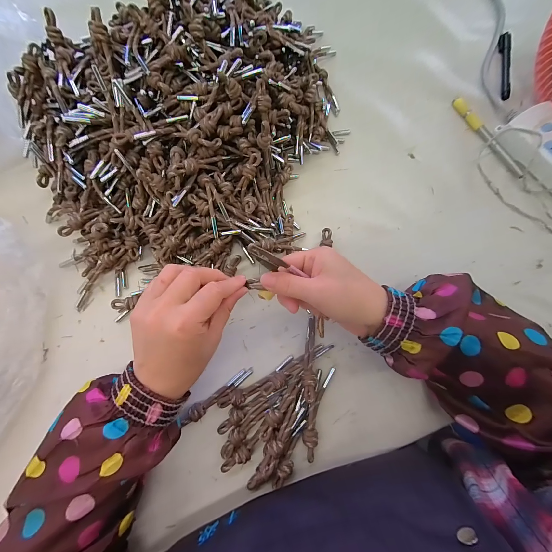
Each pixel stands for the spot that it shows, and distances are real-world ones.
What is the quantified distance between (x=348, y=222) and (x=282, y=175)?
106 mm

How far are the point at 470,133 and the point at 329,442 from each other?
0.451 m

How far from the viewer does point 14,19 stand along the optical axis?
1.021ft

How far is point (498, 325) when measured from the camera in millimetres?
227

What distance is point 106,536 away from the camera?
0.208 metres

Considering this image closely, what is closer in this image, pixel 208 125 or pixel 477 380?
pixel 477 380

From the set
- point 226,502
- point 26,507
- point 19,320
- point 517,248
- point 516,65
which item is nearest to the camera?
point 26,507

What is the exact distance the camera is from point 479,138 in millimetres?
361

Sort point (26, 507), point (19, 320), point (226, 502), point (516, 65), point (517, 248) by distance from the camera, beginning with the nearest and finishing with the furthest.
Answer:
1. point (26, 507)
2. point (226, 502)
3. point (19, 320)
4. point (517, 248)
5. point (516, 65)

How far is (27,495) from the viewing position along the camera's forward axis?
0.199 m

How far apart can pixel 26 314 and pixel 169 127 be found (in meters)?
0.269

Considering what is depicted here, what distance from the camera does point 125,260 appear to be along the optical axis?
318 mm

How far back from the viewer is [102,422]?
20.0 cm

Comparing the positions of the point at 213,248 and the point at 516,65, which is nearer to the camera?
the point at 213,248

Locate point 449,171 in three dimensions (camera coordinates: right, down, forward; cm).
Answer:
(23.6, -14.2, 34.7)

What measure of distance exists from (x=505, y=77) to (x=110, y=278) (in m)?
0.643

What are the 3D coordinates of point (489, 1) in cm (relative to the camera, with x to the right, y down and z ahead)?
(36.1, -46.6, 43.3)

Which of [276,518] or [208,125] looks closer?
[276,518]

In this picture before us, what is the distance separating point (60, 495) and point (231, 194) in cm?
30.8

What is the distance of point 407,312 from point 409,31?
523mm

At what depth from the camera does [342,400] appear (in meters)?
0.283

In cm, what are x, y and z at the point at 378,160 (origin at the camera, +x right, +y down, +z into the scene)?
(14.6, -16.5, 36.4)

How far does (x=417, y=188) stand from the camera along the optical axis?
1.143ft
